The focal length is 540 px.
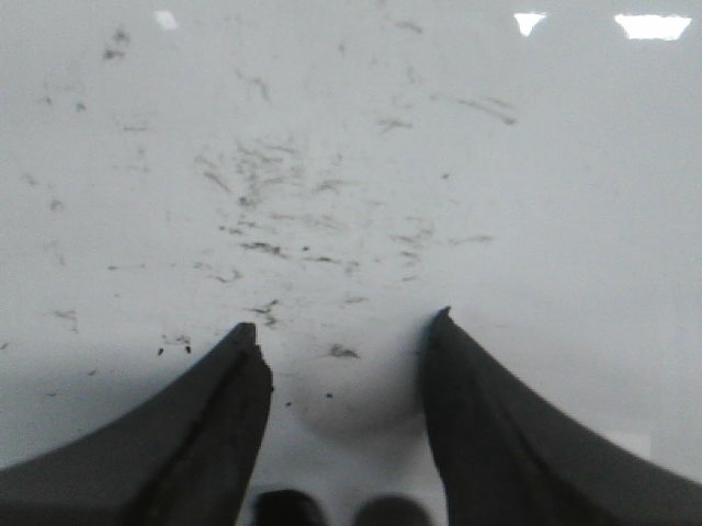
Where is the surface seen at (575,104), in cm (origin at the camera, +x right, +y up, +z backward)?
(4.3, 2.6, -10.5)

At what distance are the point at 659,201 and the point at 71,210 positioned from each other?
126 millimetres

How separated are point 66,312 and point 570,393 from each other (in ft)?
0.397

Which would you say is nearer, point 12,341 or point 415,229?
point 415,229

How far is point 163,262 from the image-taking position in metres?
0.125

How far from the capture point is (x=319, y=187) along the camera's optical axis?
4.52 inches

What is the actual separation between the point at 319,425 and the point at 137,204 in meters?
0.068

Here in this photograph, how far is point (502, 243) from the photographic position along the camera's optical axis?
0.115 meters

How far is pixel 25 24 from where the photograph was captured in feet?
0.365

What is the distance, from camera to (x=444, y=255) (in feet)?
0.384

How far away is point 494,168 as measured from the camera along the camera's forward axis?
4.33 inches

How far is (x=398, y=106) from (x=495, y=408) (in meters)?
0.059

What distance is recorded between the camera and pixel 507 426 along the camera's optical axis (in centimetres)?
8.1

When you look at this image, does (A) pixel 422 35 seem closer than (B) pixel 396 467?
Yes

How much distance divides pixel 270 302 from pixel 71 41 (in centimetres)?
6.9

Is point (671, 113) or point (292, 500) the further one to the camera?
point (292, 500)

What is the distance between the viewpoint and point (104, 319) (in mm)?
132

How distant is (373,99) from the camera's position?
0.108 metres

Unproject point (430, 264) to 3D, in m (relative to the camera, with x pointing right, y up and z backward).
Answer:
(0.017, -0.006, -0.118)

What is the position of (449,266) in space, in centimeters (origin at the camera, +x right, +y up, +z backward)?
(2.1, -0.6, -11.8)
